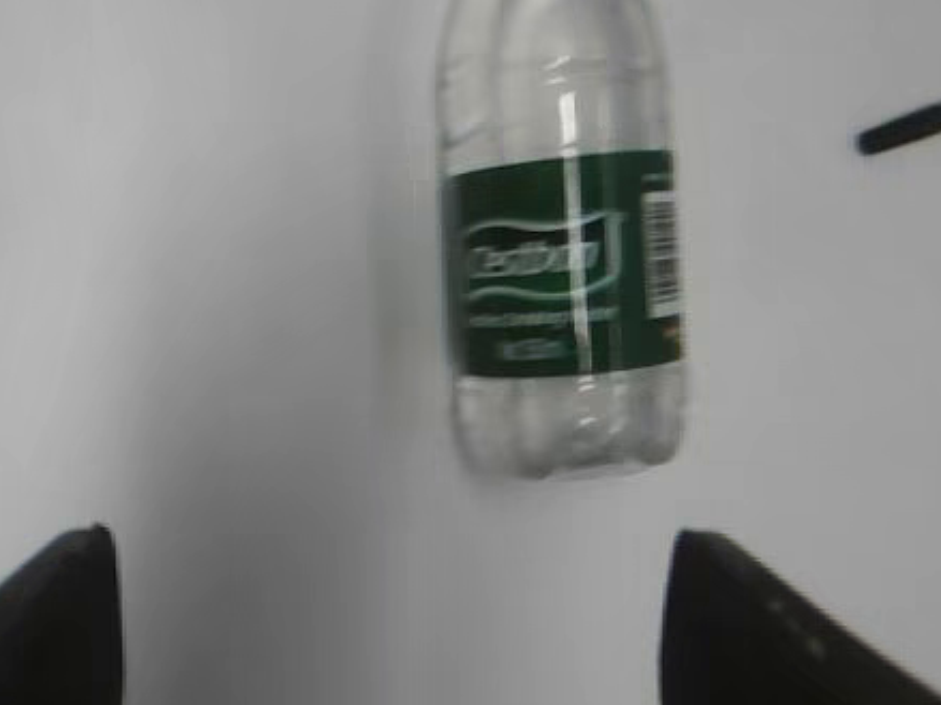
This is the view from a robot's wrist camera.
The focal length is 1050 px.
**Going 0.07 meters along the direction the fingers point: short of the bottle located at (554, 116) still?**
yes

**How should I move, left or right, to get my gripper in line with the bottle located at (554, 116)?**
right

